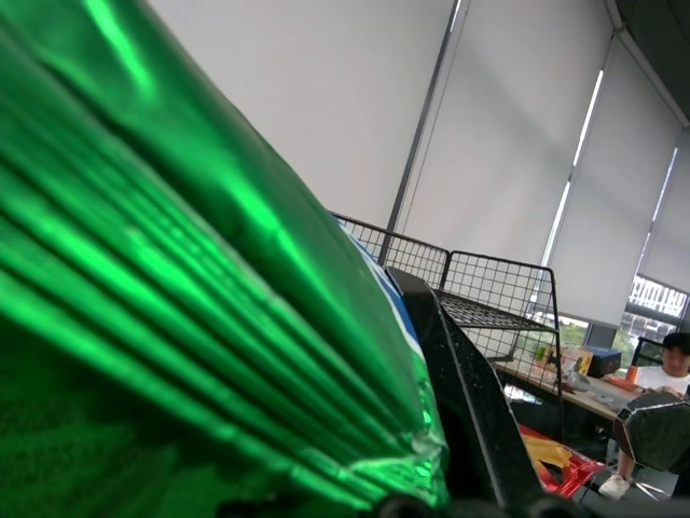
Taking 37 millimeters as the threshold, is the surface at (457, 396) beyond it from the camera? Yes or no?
Yes.
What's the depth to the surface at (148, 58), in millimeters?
47 millimeters.
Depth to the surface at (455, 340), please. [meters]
0.076 meters.
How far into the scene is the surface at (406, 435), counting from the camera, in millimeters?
65 millimeters.
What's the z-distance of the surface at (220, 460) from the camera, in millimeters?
53 millimeters.
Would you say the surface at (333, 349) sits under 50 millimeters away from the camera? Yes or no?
No.
